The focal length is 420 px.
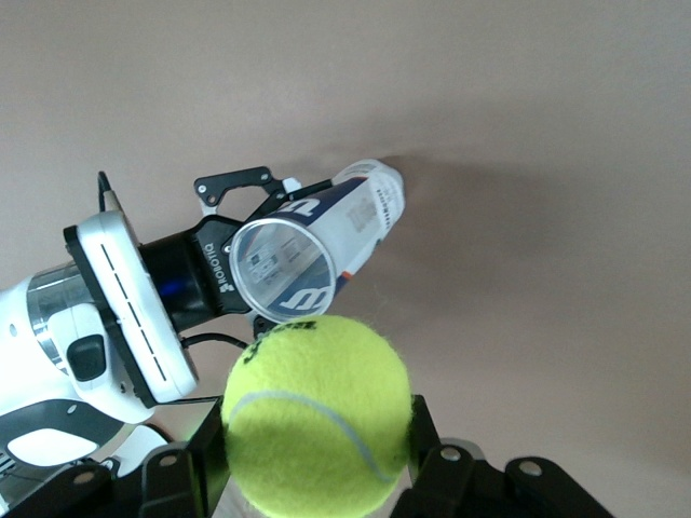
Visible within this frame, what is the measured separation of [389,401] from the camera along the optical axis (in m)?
0.13

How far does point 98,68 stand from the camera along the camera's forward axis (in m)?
0.56

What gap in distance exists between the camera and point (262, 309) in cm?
32.4

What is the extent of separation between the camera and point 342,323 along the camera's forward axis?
0.15 meters

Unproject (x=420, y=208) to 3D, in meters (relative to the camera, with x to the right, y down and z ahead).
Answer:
(0.076, -0.055, 0.441)

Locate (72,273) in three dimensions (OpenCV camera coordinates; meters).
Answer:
(-0.211, 0.010, 0.317)

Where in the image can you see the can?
[313, 243]

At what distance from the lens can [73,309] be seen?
0.996ft

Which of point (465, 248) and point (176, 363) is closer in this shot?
point (176, 363)

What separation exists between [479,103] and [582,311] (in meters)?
0.22

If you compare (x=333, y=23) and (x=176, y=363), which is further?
(x=333, y=23)

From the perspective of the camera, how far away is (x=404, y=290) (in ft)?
1.60

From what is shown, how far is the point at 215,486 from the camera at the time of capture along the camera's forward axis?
12.6 centimetres

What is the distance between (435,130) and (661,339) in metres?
0.28

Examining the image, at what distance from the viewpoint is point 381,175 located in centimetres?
40.4

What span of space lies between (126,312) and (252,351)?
0.530 ft

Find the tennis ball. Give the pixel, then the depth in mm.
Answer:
(316, 417), 123 mm

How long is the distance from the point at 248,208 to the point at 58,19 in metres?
0.37

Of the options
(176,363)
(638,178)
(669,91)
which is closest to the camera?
(176,363)
